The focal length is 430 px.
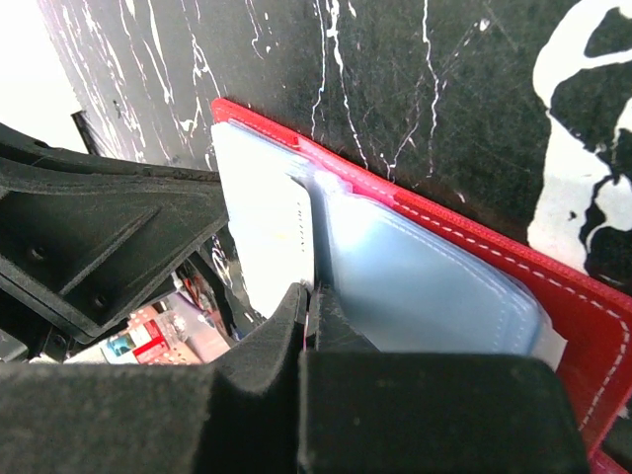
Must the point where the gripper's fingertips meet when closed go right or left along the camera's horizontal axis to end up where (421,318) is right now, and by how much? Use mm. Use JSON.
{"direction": "right", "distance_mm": 28}

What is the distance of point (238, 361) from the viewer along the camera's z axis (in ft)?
0.26

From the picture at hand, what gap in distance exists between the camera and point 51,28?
0.44 meters

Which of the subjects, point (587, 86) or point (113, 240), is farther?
point (113, 240)

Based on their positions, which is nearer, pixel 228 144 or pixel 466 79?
pixel 466 79

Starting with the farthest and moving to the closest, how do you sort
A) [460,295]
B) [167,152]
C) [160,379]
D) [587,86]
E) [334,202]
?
[167,152] > [334,202] > [460,295] > [587,86] > [160,379]

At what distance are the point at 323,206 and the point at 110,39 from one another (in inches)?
9.05

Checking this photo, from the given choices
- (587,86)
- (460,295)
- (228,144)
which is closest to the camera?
(587,86)

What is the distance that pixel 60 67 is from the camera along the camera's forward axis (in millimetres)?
552

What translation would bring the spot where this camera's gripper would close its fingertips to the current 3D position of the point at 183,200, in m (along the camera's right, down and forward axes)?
(-0.051, -0.033, 0.024)

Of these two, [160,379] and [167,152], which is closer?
[160,379]

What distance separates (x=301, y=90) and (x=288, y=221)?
1.62 inches

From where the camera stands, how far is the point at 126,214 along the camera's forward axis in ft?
0.55

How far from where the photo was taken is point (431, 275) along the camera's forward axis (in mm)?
97

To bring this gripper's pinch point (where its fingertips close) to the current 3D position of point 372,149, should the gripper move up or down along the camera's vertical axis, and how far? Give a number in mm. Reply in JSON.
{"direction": "up", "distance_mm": 41}

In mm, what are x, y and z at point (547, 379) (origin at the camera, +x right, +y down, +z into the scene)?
(18, 11, 32)

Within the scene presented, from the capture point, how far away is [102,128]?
0.48m

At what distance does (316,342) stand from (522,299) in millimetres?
42

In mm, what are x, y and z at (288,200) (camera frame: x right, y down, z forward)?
(-8, -11, 135)

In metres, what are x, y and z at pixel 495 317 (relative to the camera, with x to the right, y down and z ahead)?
(0.036, 0.016, 0.084)

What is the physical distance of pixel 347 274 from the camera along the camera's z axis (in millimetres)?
127

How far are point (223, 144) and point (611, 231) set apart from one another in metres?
0.13

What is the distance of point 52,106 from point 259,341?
61.2 cm

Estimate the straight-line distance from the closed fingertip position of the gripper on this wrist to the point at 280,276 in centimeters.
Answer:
1.8

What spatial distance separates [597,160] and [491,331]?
3.9 centimetres

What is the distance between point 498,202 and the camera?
8.2cm

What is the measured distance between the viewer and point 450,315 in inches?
3.77
